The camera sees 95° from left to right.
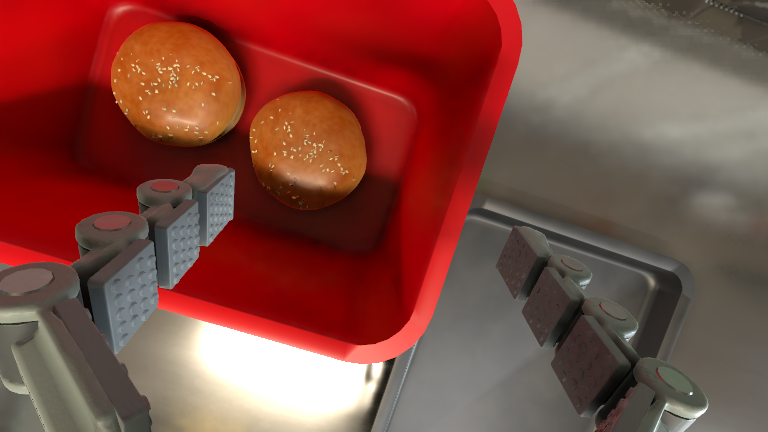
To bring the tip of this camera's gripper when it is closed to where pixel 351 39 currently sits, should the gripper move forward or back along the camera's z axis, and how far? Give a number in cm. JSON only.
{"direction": "forward", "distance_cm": 11.9}

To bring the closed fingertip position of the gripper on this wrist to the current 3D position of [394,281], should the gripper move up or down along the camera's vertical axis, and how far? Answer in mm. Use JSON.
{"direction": "down", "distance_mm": 44}

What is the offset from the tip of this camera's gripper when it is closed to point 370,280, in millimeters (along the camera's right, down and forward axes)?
(-7, 49, 129)

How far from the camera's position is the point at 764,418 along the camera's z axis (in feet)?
1.29

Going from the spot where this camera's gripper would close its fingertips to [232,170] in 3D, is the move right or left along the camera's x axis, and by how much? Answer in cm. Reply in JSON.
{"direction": "left", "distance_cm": 5.5}

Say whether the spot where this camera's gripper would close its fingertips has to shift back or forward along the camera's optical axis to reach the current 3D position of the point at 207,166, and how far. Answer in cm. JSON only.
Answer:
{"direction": "back", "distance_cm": 1.9}

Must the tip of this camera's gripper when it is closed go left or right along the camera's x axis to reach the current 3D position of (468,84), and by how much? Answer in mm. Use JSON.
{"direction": "right", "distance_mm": 56}

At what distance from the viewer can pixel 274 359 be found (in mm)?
362

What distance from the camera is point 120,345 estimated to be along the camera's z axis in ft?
0.28

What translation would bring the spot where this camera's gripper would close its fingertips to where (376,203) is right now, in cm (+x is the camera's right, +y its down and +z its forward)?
(-0.4, -1.4, 20.2)

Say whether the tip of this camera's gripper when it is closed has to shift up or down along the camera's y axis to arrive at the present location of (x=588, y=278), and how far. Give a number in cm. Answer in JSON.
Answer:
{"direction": "down", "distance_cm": 2.0}

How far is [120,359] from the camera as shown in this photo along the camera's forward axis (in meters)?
0.35

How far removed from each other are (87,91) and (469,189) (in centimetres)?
36.5

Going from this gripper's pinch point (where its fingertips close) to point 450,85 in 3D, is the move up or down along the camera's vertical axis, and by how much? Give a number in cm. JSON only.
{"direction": "up", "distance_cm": 9.7}

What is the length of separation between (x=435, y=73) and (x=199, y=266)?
0.706 feet

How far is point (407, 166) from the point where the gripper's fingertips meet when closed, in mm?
195

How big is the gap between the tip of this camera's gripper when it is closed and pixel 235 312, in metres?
0.10

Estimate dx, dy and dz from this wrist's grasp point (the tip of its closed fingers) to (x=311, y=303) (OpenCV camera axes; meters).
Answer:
(-0.042, 0.053, 0.070)

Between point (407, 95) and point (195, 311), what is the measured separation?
0.844 ft

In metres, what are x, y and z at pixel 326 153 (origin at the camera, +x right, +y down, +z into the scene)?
(-0.048, -0.052, 0.294)
